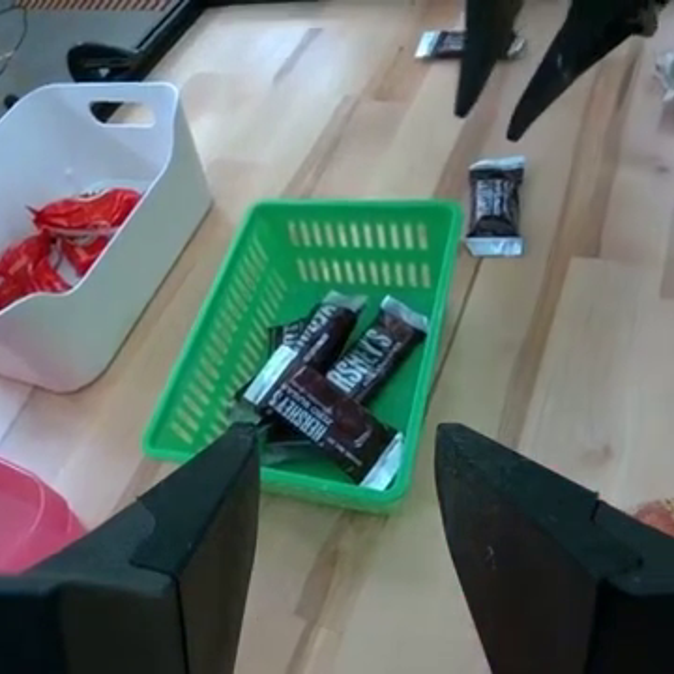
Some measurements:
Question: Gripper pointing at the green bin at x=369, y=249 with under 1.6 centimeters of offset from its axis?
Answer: No.

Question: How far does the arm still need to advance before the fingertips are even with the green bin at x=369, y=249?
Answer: 0.221 meters.

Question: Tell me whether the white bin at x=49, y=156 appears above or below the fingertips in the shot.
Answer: Above.

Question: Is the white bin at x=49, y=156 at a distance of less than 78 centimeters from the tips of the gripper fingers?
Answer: Yes.

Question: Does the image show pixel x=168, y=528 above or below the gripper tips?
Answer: Below.

